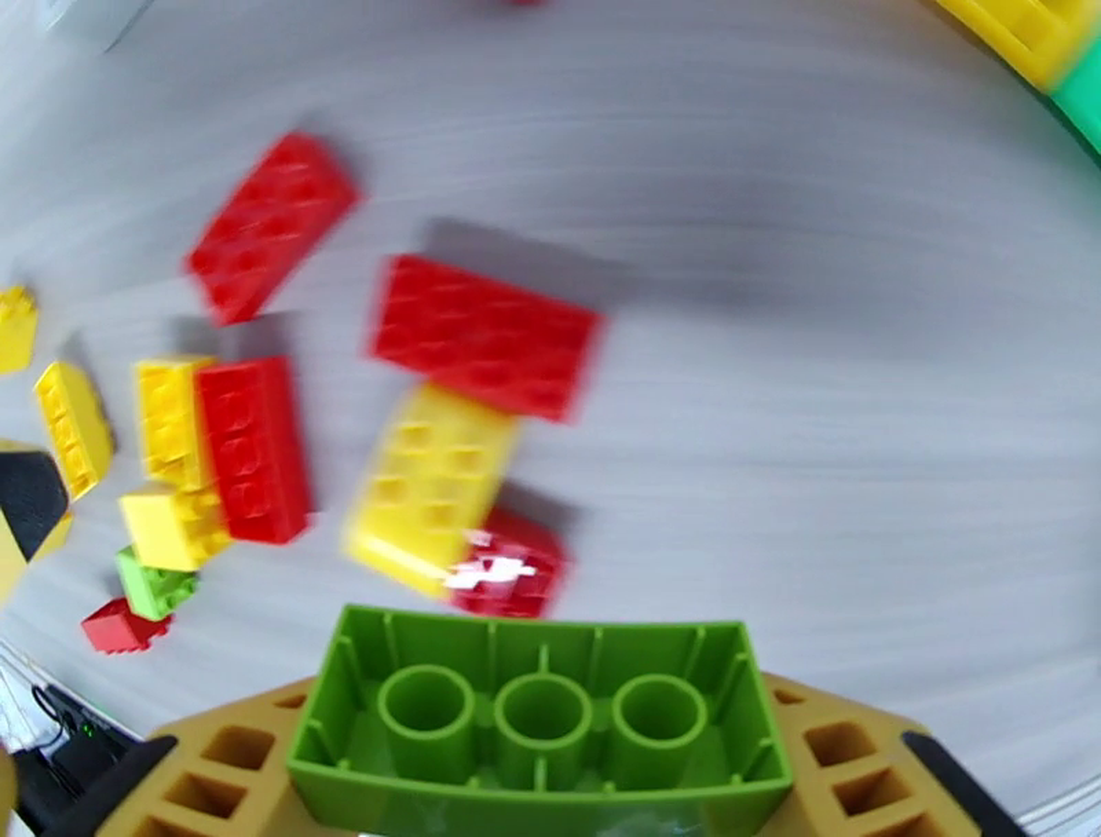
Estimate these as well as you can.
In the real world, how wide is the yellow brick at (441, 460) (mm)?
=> Something like 34 mm.
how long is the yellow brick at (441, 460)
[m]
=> around 0.05 m
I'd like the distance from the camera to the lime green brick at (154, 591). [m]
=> 0.20 m.
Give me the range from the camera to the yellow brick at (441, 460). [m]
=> 0.15 m.
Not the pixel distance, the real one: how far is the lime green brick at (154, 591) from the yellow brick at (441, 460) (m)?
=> Close to 0.16 m.
